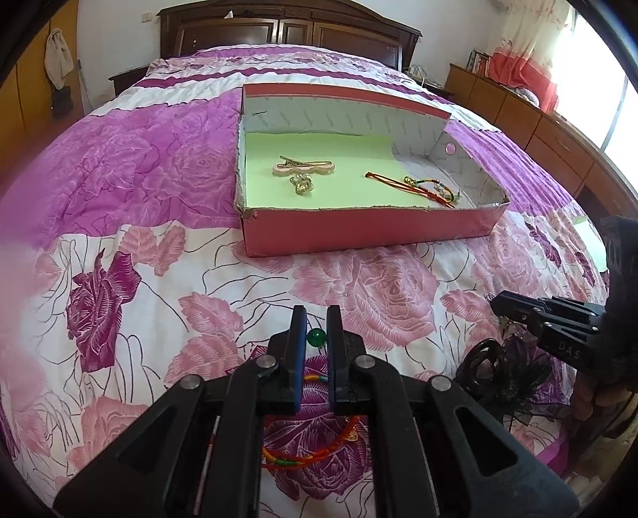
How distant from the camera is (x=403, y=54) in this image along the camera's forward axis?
1458 mm

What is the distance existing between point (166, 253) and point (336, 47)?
1.934 metres

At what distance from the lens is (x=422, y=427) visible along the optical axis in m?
0.056

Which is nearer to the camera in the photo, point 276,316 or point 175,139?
point 276,316

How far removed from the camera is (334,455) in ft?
0.309

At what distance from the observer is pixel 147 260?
5.77 inches

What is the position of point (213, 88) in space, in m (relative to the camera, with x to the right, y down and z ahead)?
(-0.248, -0.410, 0.465)

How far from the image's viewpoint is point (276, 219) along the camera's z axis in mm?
148

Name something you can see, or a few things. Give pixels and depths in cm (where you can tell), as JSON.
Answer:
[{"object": "green bead", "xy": [316, 338]}, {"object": "gold hair clip", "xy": [304, 165], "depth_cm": 24.4}, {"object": "black mesh hair bow", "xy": [502, 370]}, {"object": "dark headboard", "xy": [287, 31]}, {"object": "open pink box", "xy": [359, 235], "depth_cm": 17.6}]

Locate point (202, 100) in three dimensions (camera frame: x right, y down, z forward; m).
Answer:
(-0.235, -0.323, 0.400)

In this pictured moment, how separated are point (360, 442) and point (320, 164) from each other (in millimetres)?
247

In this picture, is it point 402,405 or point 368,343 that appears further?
point 368,343

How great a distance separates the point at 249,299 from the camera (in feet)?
0.489

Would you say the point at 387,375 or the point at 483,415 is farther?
the point at 387,375

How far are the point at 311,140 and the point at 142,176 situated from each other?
0.201 metres

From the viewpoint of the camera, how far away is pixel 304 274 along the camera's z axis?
6.69 inches

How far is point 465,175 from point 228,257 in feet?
1.000

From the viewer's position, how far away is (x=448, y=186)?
0.930 ft
